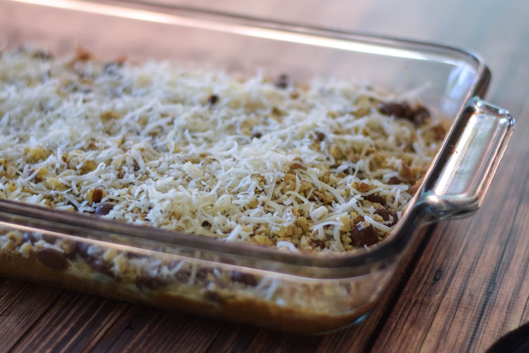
distance from camera to the clear glass dish handle (meters):
0.289
extra camera distance the point at (x=78, y=127) compared to the point at (x=94, y=268) (meters):
0.059
depth at the point at (x=240, y=32) (meters):
0.420
